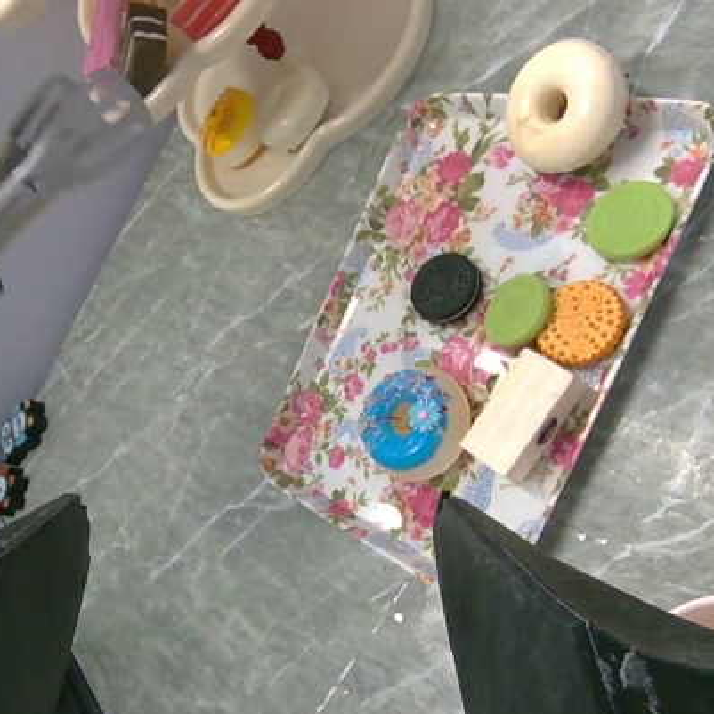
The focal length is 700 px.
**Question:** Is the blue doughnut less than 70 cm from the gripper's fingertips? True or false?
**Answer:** true

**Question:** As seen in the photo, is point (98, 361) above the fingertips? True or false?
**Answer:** true

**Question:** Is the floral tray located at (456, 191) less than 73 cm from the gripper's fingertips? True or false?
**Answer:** true

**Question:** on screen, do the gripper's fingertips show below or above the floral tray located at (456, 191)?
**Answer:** below

